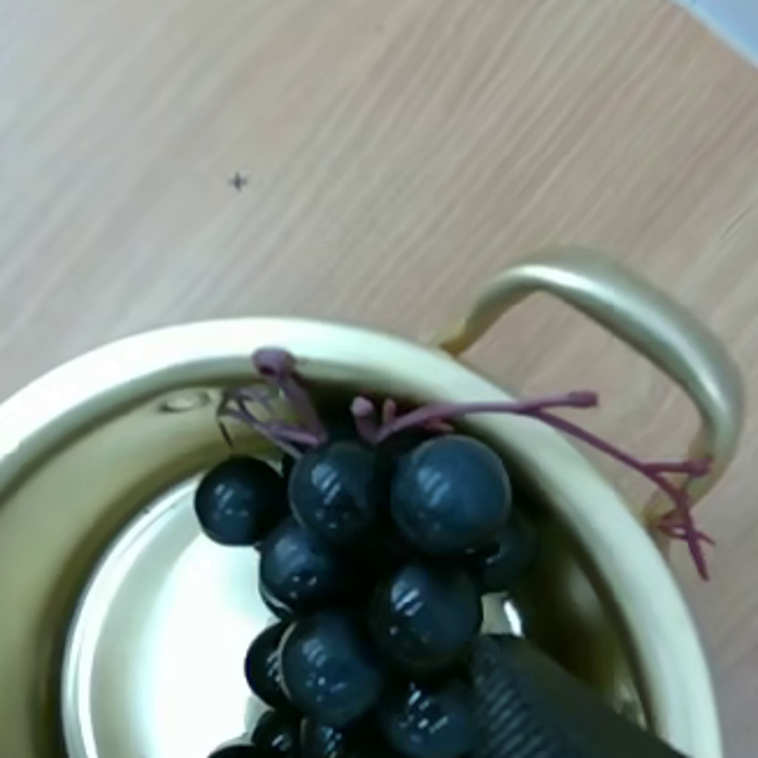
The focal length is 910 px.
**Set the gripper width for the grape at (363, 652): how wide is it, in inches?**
0.7

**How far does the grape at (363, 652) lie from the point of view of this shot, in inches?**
6.2

